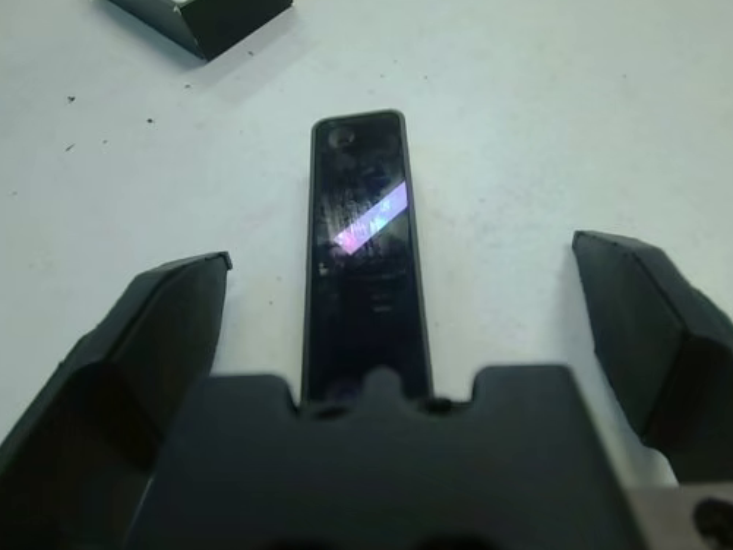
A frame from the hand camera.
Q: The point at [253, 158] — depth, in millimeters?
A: 152 millimeters
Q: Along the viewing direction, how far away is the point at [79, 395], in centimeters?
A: 7.2 centimeters
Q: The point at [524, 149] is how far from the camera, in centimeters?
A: 13.6 centimeters
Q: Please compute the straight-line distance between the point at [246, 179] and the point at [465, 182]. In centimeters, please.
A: 7.3 centimeters
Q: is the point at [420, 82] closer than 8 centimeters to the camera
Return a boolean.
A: false
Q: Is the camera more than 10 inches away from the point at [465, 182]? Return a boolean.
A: false
